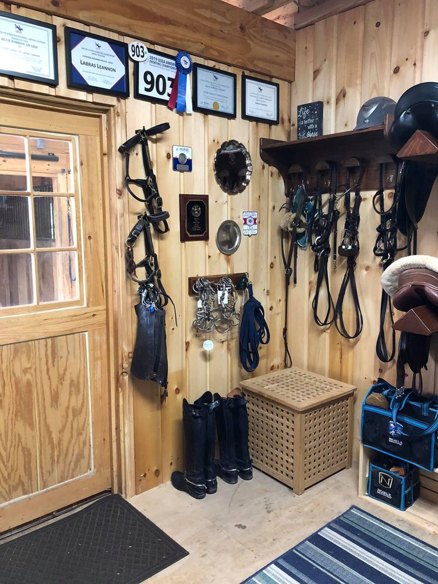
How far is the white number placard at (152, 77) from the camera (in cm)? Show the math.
Edges: (154, 50), (154, 104)
True size ~ 26.3 cm
Size in the image = 104 - 50 = 54 px
Focal length ~ 490 px
Depth = focal length * true size / size in the image = 490 * 26.3 / 54 = 238.6 cm
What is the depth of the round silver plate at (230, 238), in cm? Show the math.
Edges: (228, 219), (228, 256)
True size ~ 21.3 cm
Size in the image = 256 - 219 = 37 px
Depth = focal length * true size / size in the image = 490 * 21.3 / 37 = 282.1 cm
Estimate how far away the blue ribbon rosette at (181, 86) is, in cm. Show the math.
Edges: (180, 52), (180, 114)
True size ~ 31.4 cm
Size in the image = 114 - 52 = 62 px
Depth = focal length * true size / size in the image = 490 * 31.4 / 62 = 248.2 cm
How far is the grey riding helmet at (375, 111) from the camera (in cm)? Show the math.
Edges: (354, 129), (396, 103)
True size ~ 24.7 cm
Size in the image = sqrt((396 - 354)**2 + (129 - 103)**2) = 49 px
Depth = focal length * true size / size in the image = 490 * 24.7 / 49 = 247.0 cm
